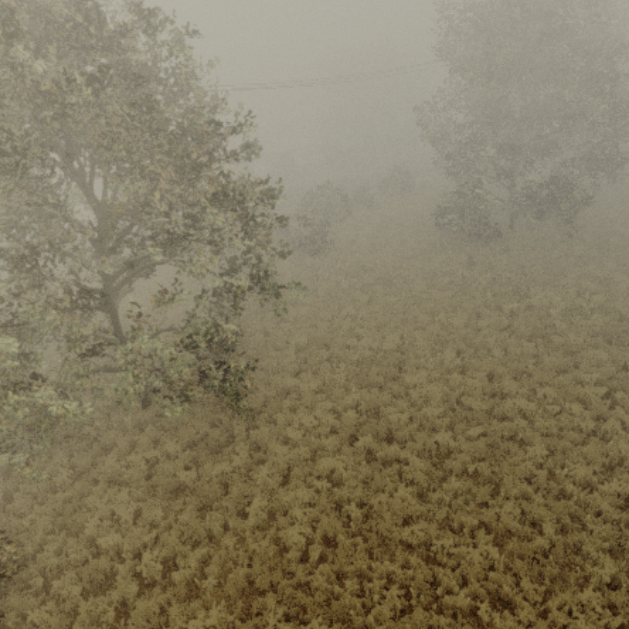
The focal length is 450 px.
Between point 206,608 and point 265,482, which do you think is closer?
point 206,608

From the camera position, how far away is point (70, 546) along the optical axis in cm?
1177

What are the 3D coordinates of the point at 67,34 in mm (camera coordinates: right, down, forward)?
(-5357, -6068, 9293)

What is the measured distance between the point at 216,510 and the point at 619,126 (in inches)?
1032

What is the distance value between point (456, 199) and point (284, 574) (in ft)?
79.2

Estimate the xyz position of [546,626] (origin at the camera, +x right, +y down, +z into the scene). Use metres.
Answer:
(4.45, 5.98, 9.29)

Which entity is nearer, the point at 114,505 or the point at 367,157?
the point at 114,505

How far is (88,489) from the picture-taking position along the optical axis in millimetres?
13563

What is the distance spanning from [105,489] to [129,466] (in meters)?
0.94

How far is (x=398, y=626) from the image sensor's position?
9.36m

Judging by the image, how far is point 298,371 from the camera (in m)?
18.0

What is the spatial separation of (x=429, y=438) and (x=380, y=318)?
7230 millimetres

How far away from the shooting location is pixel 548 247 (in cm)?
2685

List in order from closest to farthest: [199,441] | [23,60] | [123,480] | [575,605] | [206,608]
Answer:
[23,60]
[575,605]
[206,608]
[123,480]
[199,441]

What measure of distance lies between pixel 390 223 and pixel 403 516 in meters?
25.8

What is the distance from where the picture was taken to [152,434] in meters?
15.2

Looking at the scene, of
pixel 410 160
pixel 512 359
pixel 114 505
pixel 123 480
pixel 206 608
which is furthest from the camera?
pixel 410 160

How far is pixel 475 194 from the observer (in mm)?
26485

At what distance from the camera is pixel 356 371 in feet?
57.3

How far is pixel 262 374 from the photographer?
17461mm

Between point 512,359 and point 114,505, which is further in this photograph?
point 512,359

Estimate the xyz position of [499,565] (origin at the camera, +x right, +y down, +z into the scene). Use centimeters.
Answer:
(402, 544, 1040)
